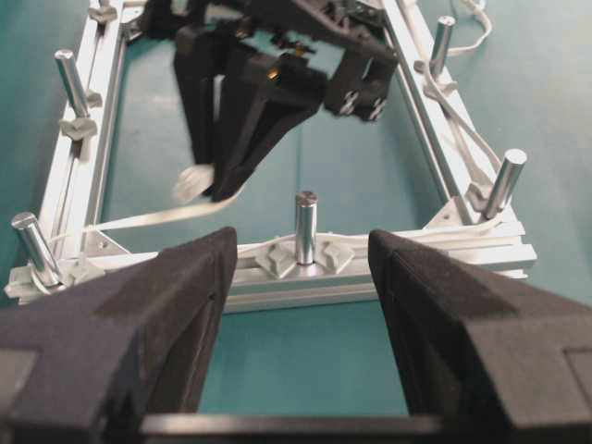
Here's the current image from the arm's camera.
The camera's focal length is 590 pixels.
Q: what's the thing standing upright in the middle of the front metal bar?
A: it's a silver metal pin.
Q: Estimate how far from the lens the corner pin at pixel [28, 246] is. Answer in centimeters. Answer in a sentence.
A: I'd say 31.1 centimetres.
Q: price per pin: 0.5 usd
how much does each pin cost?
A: each pin costs 0.5 usd.
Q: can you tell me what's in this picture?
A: a black robot gripper is holding a pale strap or cable near a metal frame with upright silver pins on a teal surface, seen from between two dark gripper fingers.
